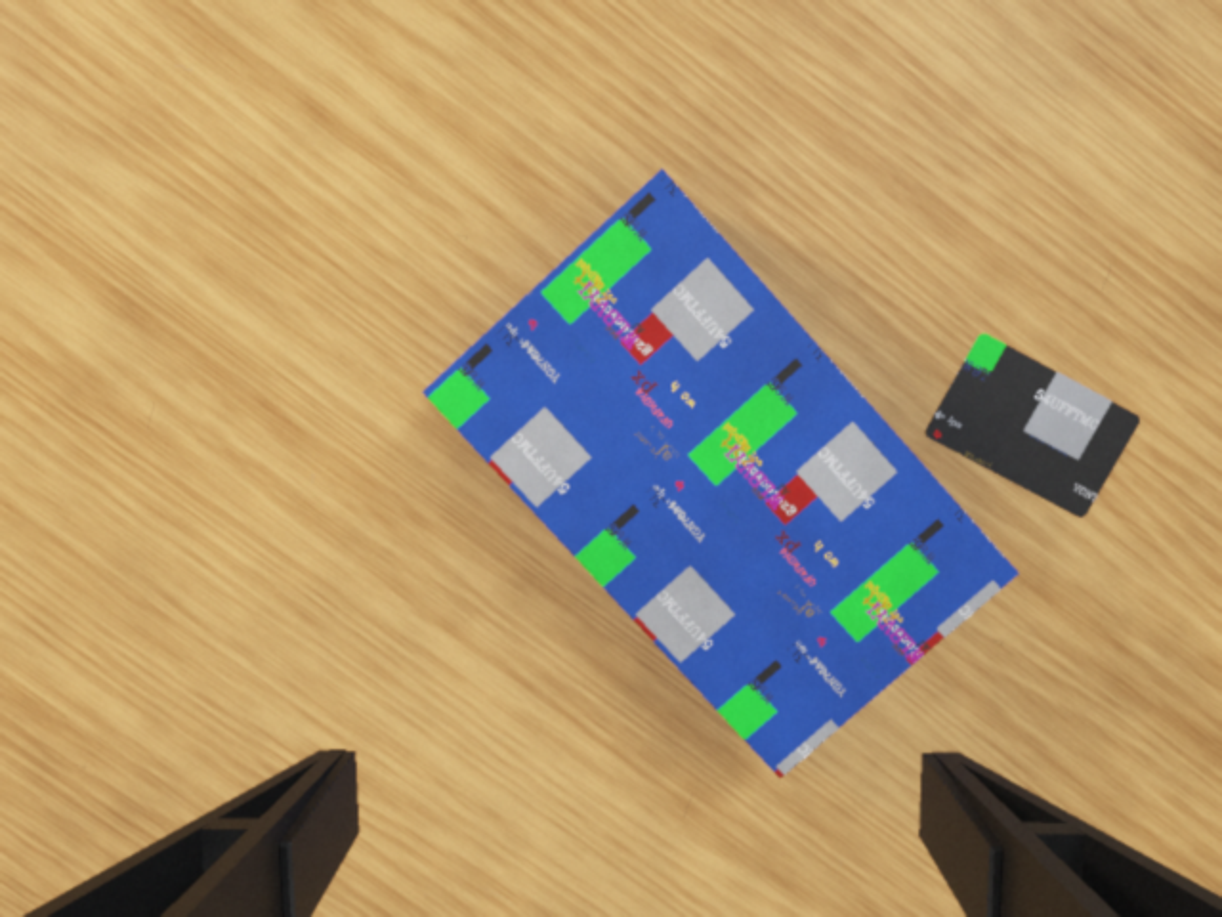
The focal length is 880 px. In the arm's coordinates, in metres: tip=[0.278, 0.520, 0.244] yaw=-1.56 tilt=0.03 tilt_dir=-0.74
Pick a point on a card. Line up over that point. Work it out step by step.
Card: at (1032, 425)
Going straight down, the gripper lands at: (623, 540)
Error right in the picture ≈ 0.190 m
Error up in the picture ≈ 0.044 m
Picture right, in the arm's axes = (cos(yaw), sin(yaw)) = (cos(-1.56), sin(-1.56)) = (0.011, -1.000)
Picture up, in the arm's axes = (-sin(yaw), cos(yaw)) = (1.000, 0.011)
Move = error right × picture right + error up × picture up = 0.190 × (0.011, -1.000) + 0.044 × (1.000, 0.011) = (0.046, -0.190) m
New position = tip + move = (0.278, 0.520) + (0.046, -0.190) = (0.324, 0.330) m
Distance to move = √(0.046² + (-0.190)²) = 0.195 m
Already lined up (within 0.02 m)? 0.195 ≥ 0.02, so no
